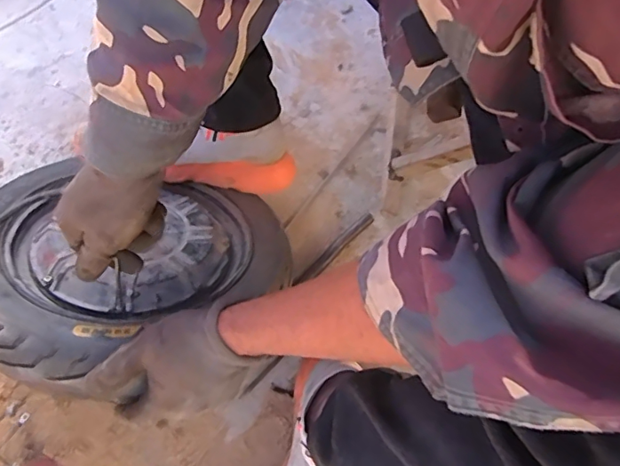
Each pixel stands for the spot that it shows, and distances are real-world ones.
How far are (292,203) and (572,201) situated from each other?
540mm

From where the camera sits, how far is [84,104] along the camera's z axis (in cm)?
79.5

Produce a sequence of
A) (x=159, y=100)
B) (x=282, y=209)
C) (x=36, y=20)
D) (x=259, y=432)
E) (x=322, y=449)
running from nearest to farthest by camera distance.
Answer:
(x=159, y=100) < (x=322, y=449) < (x=259, y=432) < (x=282, y=209) < (x=36, y=20)

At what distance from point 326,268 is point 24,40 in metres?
0.659

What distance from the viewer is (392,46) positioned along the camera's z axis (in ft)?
1.260

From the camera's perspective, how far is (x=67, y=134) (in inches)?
30.83

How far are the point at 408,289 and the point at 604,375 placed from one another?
4.28 inches

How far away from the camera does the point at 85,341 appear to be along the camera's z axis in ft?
1.418

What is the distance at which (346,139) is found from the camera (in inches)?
31.15

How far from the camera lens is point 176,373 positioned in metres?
0.411

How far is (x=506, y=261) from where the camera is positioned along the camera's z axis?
9.20 inches

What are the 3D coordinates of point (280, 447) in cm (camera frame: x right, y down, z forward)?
(-3.8, 27.3, 62.4)

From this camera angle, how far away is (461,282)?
25.0cm

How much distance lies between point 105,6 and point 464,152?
0.458 metres

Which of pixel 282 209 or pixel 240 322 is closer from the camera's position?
pixel 240 322

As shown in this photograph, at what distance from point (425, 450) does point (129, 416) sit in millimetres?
260

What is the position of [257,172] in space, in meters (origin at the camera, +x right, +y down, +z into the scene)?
(-0.068, -0.077, 0.642)

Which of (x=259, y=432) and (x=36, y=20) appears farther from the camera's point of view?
(x=36, y=20)

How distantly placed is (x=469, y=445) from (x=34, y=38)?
0.910 m

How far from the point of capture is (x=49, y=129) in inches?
31.01

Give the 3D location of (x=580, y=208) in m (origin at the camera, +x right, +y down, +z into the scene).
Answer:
(0.116, -0.010, 0.222)

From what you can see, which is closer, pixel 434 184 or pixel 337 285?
pixel 337 285

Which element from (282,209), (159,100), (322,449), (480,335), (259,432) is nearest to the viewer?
(480,335)
